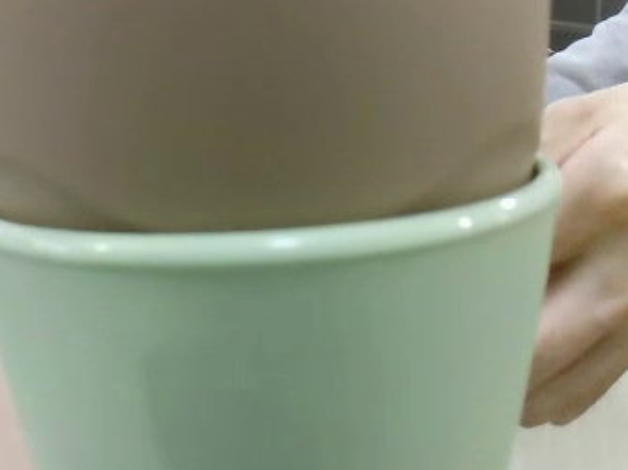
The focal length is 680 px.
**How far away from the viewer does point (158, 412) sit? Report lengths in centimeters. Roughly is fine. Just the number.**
7

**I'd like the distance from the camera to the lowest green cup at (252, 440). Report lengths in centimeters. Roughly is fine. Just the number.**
7

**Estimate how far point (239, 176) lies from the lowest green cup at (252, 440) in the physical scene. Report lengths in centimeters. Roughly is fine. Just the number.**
3

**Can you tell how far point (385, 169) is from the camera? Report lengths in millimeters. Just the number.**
63

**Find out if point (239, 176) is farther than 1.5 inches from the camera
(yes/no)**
yes

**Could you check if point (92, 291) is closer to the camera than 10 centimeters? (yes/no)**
yes

